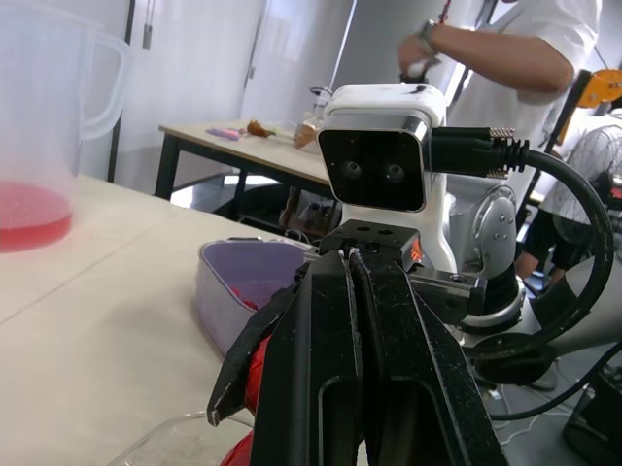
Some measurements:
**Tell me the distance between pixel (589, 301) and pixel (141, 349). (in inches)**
I'd say 13.1 inches.

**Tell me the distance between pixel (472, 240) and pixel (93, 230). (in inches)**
I'd say 19.0 inches.

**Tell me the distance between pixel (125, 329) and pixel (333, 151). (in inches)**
I'd say 12.0 inches.

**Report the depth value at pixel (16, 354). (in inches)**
Close to 11.7 inches.

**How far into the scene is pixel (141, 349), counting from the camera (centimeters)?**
I'd say 33.9 centimeters.

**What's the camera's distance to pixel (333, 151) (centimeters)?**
Around 14.7 centimeters.

